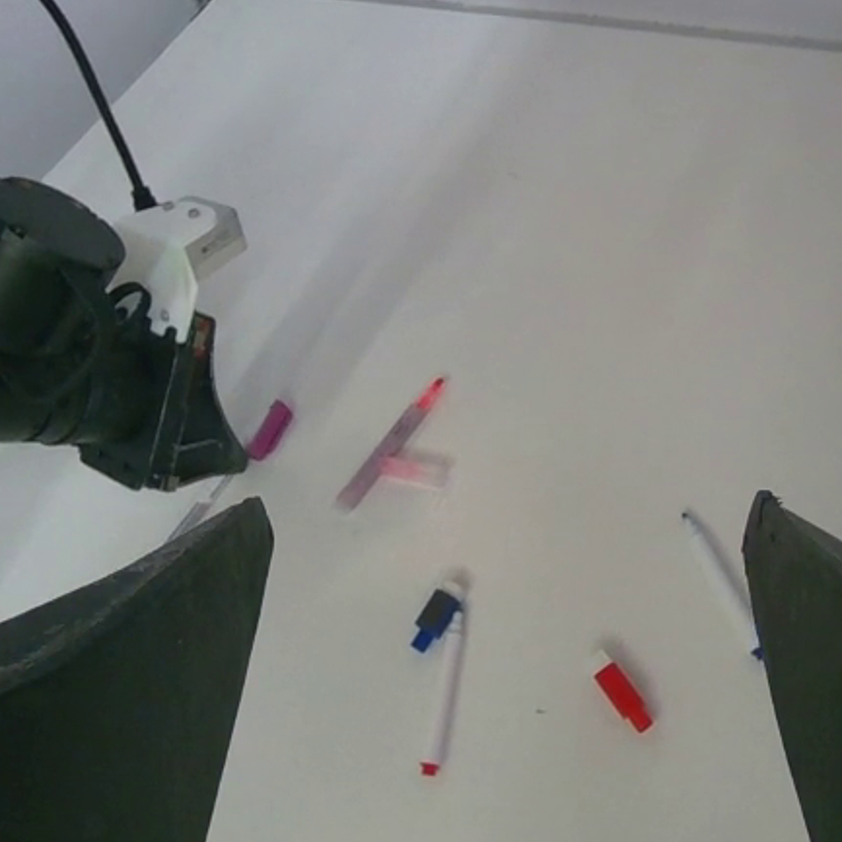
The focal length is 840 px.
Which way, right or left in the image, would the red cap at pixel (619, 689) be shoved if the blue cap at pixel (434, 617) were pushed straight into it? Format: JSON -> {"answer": "right"}
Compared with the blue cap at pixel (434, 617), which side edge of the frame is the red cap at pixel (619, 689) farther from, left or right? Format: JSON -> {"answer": "left"}
